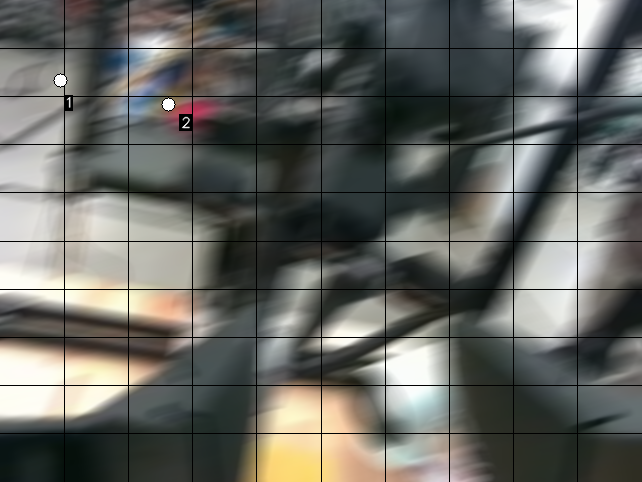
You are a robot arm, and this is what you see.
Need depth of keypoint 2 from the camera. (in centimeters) 126 cm
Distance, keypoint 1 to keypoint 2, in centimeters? 432 cm
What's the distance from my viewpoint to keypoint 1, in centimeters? 474 cm
